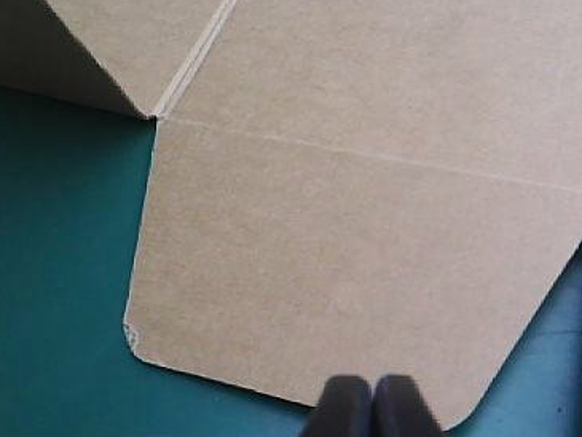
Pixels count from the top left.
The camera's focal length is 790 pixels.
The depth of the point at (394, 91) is 0.32 meters.
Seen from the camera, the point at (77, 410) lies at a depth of 0.26 meters.
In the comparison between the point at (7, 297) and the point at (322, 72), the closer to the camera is the point at (7, 297).
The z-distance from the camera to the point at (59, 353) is 0.27 meters.
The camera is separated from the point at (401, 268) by 0.27 meters.
